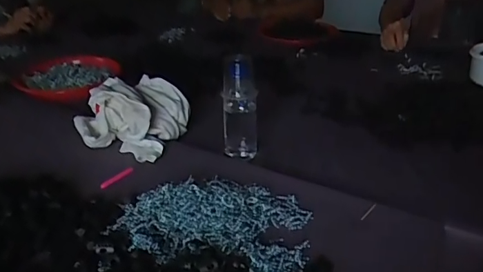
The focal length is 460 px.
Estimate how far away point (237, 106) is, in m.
0.788
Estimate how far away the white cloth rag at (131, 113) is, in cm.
87.0
